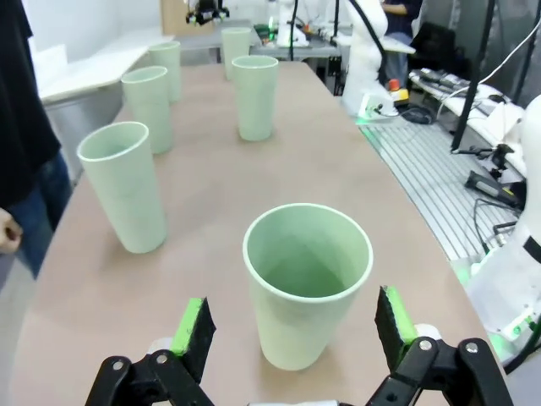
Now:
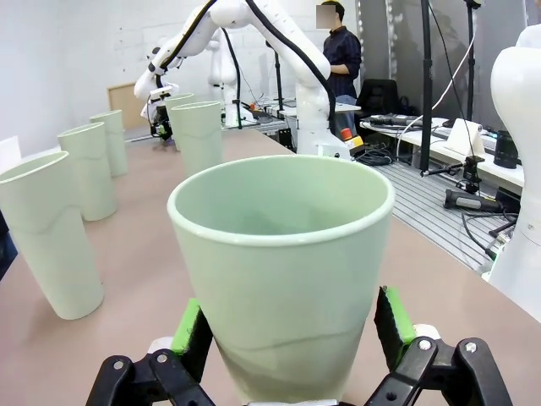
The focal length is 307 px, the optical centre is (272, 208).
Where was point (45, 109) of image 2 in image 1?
[92, 11]
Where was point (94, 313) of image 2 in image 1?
[157, 249]
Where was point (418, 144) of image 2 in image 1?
[458, 115]
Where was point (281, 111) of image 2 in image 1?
[334, 37]
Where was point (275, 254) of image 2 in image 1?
[301, 305]
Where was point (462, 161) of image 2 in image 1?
[493, 147]
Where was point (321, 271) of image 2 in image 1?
[318, 312]
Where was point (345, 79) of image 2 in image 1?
[404, 18]
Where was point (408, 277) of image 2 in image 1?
[401, 261]
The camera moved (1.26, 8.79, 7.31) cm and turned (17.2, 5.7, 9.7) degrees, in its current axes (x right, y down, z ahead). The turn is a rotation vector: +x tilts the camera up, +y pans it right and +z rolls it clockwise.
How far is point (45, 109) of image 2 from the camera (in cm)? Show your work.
Same point in image 1: (92, 11)
Lens distortion: too large to triangulate
Depth ≈ 221.5 cm
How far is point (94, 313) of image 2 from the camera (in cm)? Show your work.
Same point in image 1: (157, 249)
Lens distortion: too large to triangulate
Depth ≈ 27.2 cm
